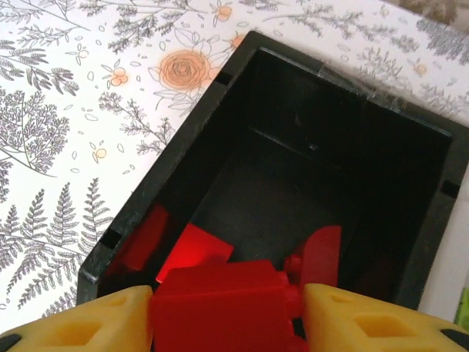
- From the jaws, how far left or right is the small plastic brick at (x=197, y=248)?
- Left by 1.6 centimeters.
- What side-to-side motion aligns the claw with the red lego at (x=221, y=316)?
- Left by 0.2 centimeters.
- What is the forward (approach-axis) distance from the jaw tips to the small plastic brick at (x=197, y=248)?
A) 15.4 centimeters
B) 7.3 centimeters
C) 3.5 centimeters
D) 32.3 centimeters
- B
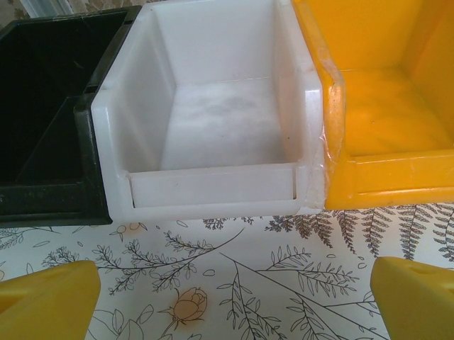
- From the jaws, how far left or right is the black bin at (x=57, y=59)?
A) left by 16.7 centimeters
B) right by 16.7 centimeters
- A
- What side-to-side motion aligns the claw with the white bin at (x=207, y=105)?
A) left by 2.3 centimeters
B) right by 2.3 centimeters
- A
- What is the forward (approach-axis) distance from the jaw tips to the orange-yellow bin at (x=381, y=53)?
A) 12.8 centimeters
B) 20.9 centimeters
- B
